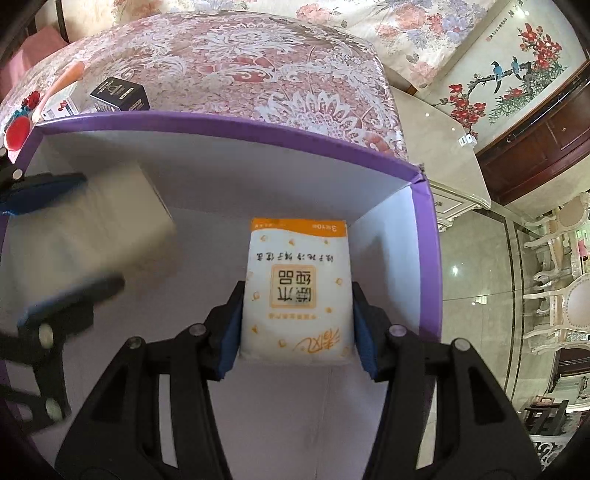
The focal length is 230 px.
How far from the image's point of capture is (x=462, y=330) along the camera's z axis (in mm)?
1028

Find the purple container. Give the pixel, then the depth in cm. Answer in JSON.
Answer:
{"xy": [221, 124], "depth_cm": 8.5}

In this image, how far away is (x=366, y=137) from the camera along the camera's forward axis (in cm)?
25.7

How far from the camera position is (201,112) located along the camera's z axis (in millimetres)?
212

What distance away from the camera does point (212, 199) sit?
0.154 m

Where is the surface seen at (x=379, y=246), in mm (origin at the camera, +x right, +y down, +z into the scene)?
(50, 10, 135)

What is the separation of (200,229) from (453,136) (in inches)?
39.94

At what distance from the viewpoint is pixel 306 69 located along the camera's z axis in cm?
27.9

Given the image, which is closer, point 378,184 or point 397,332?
point 397,332

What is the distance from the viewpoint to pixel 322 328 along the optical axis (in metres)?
0.089

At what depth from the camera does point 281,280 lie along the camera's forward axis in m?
0.099

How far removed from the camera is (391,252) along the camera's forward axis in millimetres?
121

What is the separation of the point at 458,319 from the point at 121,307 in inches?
59.00

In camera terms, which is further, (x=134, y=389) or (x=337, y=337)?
(x=337, y=337)

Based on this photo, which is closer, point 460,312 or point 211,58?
point 211,58

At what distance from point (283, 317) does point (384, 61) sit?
0.875 meters

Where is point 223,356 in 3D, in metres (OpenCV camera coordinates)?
(-0.027, 0.045, 0.070)

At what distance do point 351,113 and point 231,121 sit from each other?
0.766ft

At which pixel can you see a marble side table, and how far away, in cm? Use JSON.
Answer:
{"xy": [443, 148], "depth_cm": 68.1}
